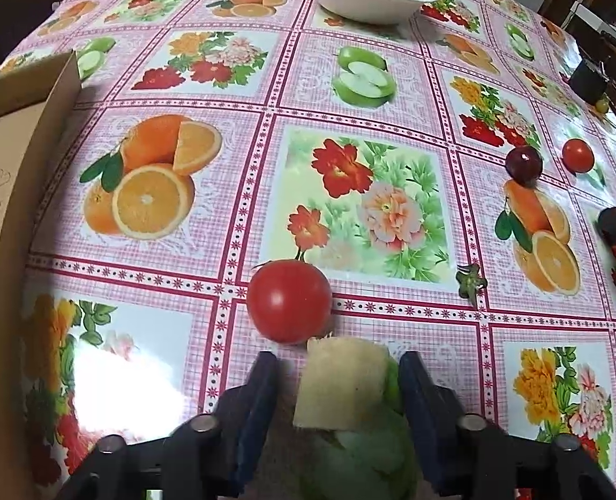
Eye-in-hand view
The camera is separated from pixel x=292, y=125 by 19.2 cm.
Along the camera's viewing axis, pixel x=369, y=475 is 10.6 cm out.
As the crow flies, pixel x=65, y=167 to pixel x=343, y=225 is 17.2 cm.
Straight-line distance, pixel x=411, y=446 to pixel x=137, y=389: 11.5 cm.
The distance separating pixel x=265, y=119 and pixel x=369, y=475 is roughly 19.5 cm.
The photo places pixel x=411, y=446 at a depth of 11.3 cm.
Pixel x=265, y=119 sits 19.1 cm from the camera.
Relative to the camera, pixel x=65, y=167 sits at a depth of 15.8 cm.
